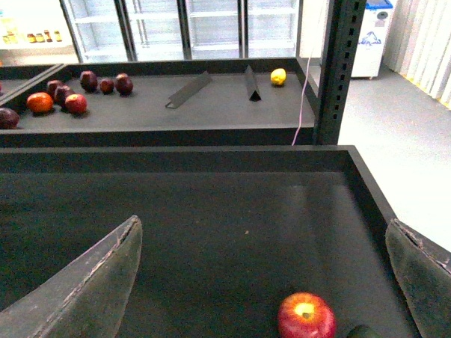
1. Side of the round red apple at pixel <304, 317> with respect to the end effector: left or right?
right
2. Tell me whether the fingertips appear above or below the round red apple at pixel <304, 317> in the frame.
above
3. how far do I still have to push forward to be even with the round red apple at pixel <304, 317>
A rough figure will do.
17 centimetres
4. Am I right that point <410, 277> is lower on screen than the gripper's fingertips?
yes
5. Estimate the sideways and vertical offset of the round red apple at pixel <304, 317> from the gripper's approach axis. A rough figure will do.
8 centimetres right, then 33 centimetres down
